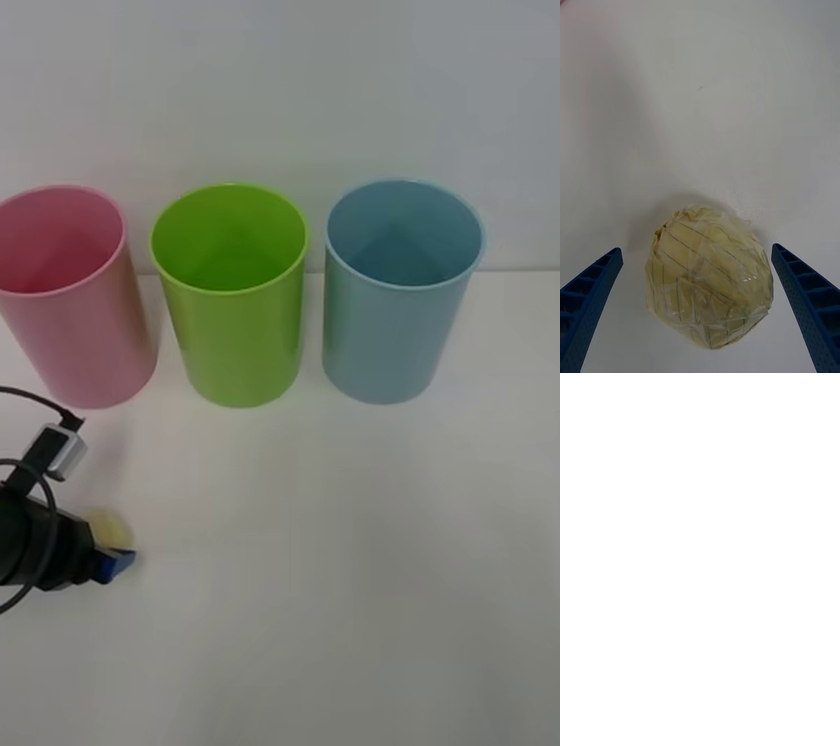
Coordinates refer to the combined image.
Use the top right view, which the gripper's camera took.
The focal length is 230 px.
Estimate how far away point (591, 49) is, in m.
0.150
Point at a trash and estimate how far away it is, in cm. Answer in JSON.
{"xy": [708, 277], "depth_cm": 9.3}
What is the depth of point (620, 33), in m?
0.153
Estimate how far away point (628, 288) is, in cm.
14.4
